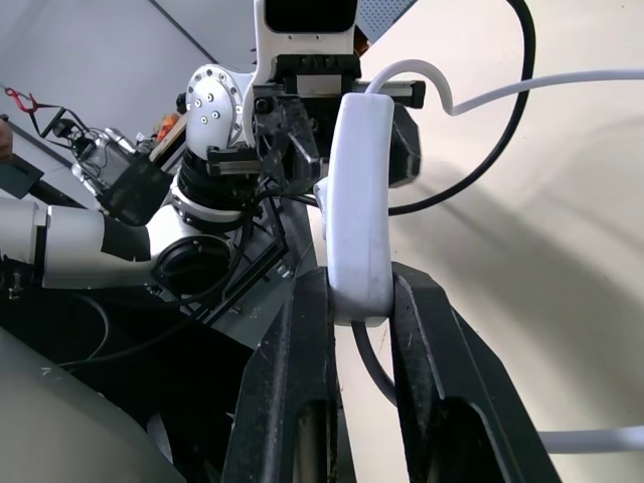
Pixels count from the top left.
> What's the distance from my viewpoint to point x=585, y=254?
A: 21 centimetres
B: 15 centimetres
A
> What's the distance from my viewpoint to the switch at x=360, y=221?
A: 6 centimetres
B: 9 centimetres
B
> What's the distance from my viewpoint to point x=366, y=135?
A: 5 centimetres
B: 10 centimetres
B
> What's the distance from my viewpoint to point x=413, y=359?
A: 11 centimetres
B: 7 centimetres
B
